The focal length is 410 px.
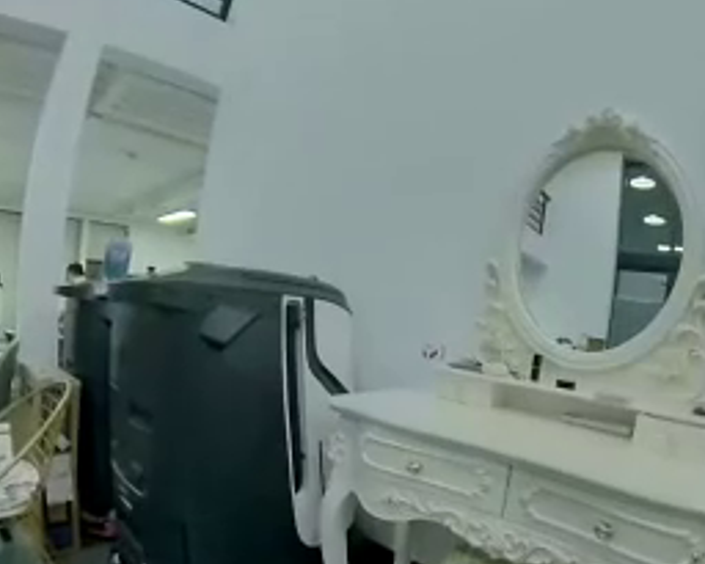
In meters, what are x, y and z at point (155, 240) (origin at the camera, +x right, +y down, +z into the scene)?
(-2.423, -0.565, 5.179)

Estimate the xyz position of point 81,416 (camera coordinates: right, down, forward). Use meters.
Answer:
(-1.058, 0.460, 1.453)

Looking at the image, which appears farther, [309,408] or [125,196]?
[125,196]

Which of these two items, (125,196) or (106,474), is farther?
(125,196)

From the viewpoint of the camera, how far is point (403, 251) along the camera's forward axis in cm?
141.6

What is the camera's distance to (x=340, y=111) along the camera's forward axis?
69.43 inches

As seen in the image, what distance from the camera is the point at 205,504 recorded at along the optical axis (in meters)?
0.92

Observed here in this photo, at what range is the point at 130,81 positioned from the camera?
2704 mm

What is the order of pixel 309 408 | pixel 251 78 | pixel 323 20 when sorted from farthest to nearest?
pixel 251 78 > pixel 323 20 > pixel 309 408

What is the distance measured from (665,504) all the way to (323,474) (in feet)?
3.10

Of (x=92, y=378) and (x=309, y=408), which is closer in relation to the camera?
(x=309, y=408)

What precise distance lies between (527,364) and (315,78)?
160.0 centimetres

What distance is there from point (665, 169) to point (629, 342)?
460 mm

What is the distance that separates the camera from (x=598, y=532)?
1.715ft

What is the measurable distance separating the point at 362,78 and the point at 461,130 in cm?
59.5

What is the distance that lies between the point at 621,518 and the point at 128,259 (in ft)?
4.07

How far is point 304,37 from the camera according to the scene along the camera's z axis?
2.08 m

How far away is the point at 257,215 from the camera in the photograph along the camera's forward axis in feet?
6.79

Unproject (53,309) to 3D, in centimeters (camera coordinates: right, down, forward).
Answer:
(-155.3, 7.5, 202.8)

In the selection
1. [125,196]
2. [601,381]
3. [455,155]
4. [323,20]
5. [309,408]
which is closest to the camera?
[601,381]

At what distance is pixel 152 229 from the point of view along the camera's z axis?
519.9 cm

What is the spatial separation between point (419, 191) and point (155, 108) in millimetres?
2654

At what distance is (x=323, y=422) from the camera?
1.19 m
